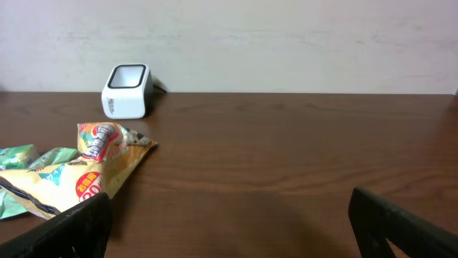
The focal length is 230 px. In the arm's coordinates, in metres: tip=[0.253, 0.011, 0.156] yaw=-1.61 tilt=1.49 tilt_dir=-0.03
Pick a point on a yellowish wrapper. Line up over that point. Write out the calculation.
Yellowish wrapper: pixel (48, 188)
Where the gripper would land: below the picture
Error right in the picture ≈ -0.179 m
Error up in the picture ≈ 0.100 m
Picture right, in the arm's axes = (cos(yaw), sin(yaw)) = (cos(-1.61), sin(-1.61)) = (-0.039, -0.999)
Picture up, in the arm's axes = (-sin(yaw), cos(yaw)) = (0.999, -0.039)
Move = error right · picture right + error up · picture up = -0.179 · (-0.039, -0.999) + 0.100 · (0.999, -0.039) = (0.107, 0.175) m
Goal = tip + move = (0.253, 0.011) + (0.107, 0.175) = (0.360, 0.186) m
Length of the move = √(0.107² + 0.175²) = 0.205 m
Lined up to begin with (within 0.02 m)? 0.205 ≥ 0.02, so no
